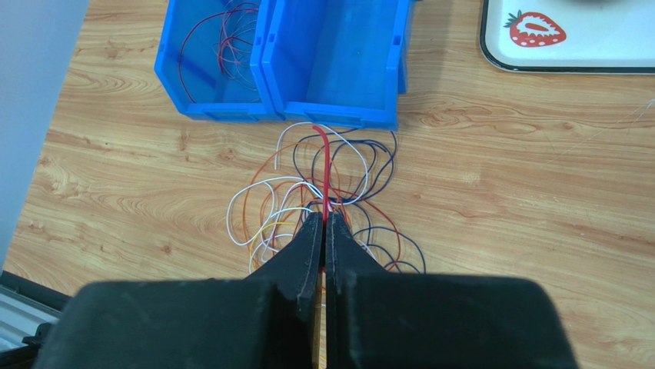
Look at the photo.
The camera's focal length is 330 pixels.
Prompt: how far is the spot at (508, 241) from the spot at (110, 145) in real life
Response: 62.5 cm or so.

Prompt: For this image, determine the depth of the spot at (405, 133).
Response: Approximately 42.2 cm.

Prompt: How far does the camera sit from the spot at (486, 219)?
Response: Roughly 37.7 cm.

